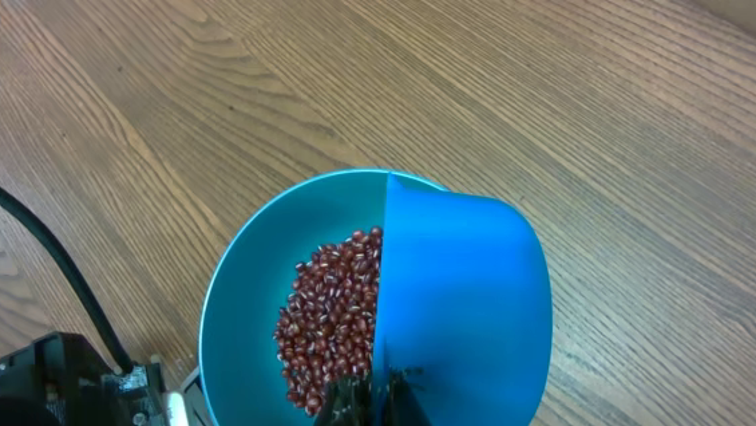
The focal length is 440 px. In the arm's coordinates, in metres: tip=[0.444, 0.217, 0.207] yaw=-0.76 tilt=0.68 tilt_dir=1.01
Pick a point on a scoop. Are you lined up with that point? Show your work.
Scoop: pixel (460, 315)
Going straight down, the gripper lands at: (434, 361)
Error right in the picture: about 0.017 m
Error up in the picture: about 0.018 m
Picture right, in the arm's axes = (cos(yaw), sin(yaw)) = (cos(-0.76), sin(-0.76)) = (0.725, -0.689)
Picture up, in the arm's axes = (-sin(yaw), cos(yaw)) = (0.689, 0.725)
Move = error right * picture right + error up * picture up = 0.017 * (0.725, -0.689) + 0.018 * (0.689, 0.725) = (0.025, 0.001) m
Goal = tip + move = (0.444, 0.217) + (0.025, 0.001) = (0.469, 0.218) m
Length of the move = sqrt(0.025^2 + 0.001^2) = 0.025 m
Lined up (within 0.02 m)? 0.025 >= 0.02, so no
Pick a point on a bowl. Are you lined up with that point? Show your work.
Bowl: pixel (248, 273)
Going straight down, the gripper lands at: (434, 361)
Error right in the picture: about -0.102 m
Error up in the picture: about 0.051 m
Picture right, in the arm's axes = (cos(yaw), sin(yaw)) = (cos(-0.76), sin(-0.76)) = (0.725, -0.689)
Picture up, in the arm's axes = (-sin(yaw), cos(yaw)) = (0.689, 0.725)
Move = error right * picture right + error up * picture up = -0.102 * (0.725, -0.689) + 0.051 * (0.689, 0.725) = (-0.039, 0.107) m
Goal = tip + move = (0.444, 0.217) + (-0.039, 0.107) = (0.405, 0.324) m
Length of the move = sqrt((-0.039)^2 + 0.107^2) = 0.114 m
Lined up (within 0.02 m)? 0.114 >= 0.02, so no
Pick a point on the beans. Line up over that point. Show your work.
Beans: pixel (333, 322)
Going straight down, the gripper lands at: (434, 361)
Error right in the picture: about -0.056 m
Error up in the picture: about 0.024 m
Picture right, in the arm's axes = (cos(yaw), sin(yaw)) = (cos(-0.76), sin(-0.76)) = (0.725, -0.689)
Picture up, in the arm's axes = (-sin(yaw), cos(yaw)) = (0.689, 0.725)
Move = error right * picture right + error up * picture up = -0.056 * (0.725, -0.689) + 0.024 * (0.689, 0.725) = (-0.024, 0.056) m
Goal = tip + move = (0.444, 0.217) + (-0.024, 0.056) = (0.420, 0.273) m
Length of the move = sqrt((-0.024)^2 + 0.056^2) = 0.061 m
Lined up to begin with (within 0.02 m)? 0.061 >= 0.02, so no
